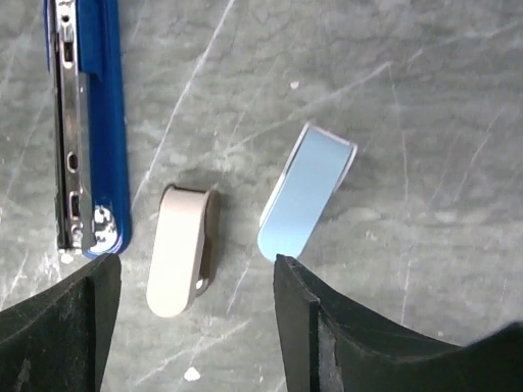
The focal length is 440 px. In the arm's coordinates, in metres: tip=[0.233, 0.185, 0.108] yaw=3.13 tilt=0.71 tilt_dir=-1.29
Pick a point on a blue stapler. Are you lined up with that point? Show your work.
Blue stapler: pixel (80, 0)
Going straight down, the gripper lands at: (248, 209)
Error right in the picture ≈ -0.078 m
Error up in the picture ≈ 0.105 m
Picture right, in the arm's axes = (cos(yaw), sin(yaw)) = (cos(3.13), sin(3.13)) = (-1.000, 0.012)
Picture up, in the arm's axes = (-sin(yaw), cos(yaw)) = (-0.012, -1.000)
Move = error right · picture right + error up · picture up = -0.078 · (-1.000, 0.012) + 0.105 · (-0.012, -1.000) = (0.077, -0.106) m
New position = tip + move = (0.233, 0.185) + (0.077, -0.106) = (0.310, 0.079) m
Length of the move = √(0.077² + (-0.106)²) = 0.131 m
Lined up (within 0.02 m)? 0.131 ≥ 0.02, so no
